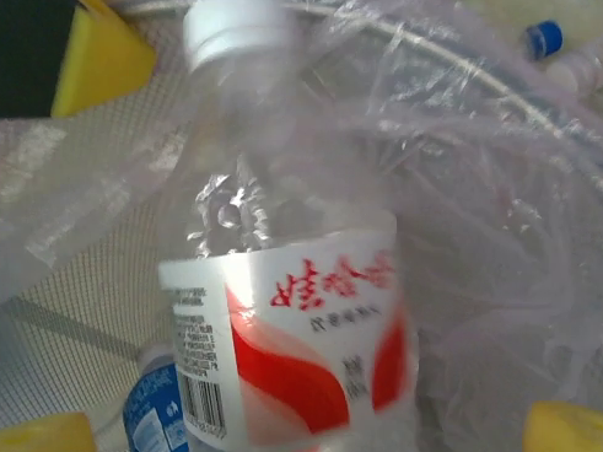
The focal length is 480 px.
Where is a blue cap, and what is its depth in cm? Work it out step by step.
Pixel: (545, 35)
Endpoints: (537, 24), (551, 54)
Size in pixels = sqrt((551 - 537)^2 + (54 - 24)^2) = 33 px
Physical size ≈ 3.0 cm
Distance from the camera = focal length * physical size / size in pixels = 480 * 3.0 / 33 = 43.6 cm
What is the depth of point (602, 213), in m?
0.11
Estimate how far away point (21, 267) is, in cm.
19.3
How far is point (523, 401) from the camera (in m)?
0.17
